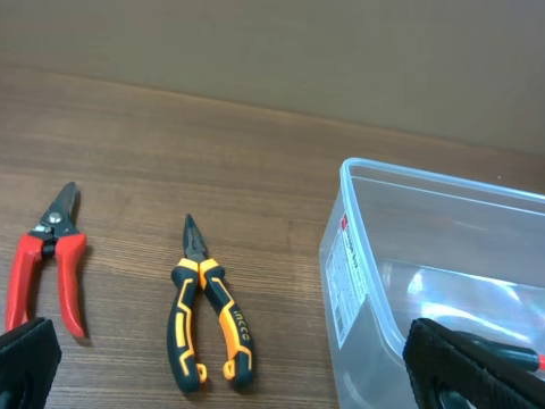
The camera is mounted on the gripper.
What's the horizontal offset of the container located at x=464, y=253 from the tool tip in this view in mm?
Roughly 220 mm right for the container.
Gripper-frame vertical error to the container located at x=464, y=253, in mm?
Move 123 mm down.
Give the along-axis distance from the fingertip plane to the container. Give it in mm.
I'd say 223 mm.
